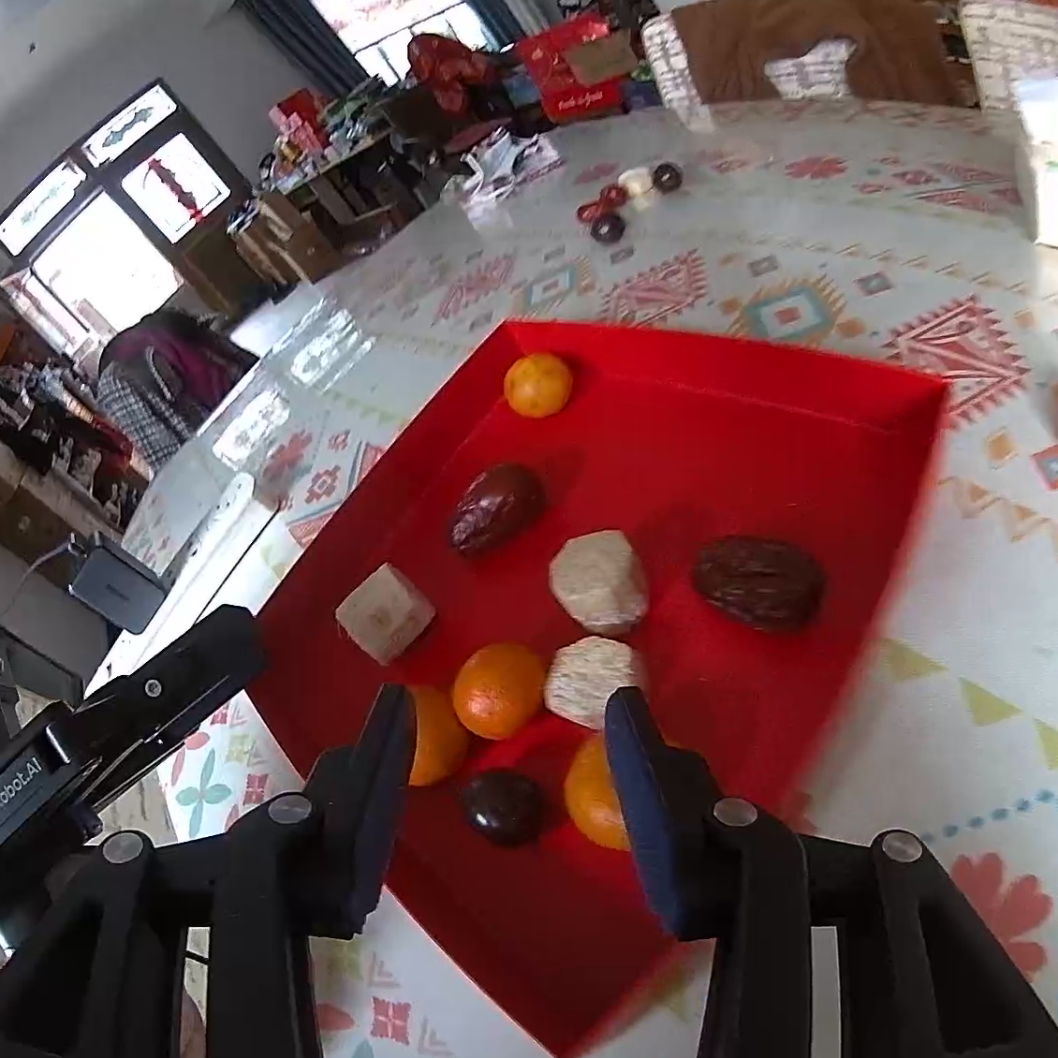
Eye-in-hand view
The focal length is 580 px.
Considering only the image's vertical axis, the way the pale chunk located at 387,612 lies from the dark round fruit located at 502,802 is up.
From the dark round fruit located at 502,802, the spot where the orange located at 496,688 is lies, in the camera's frame, 2 mm left, 31 mm up and 20 mm forward.
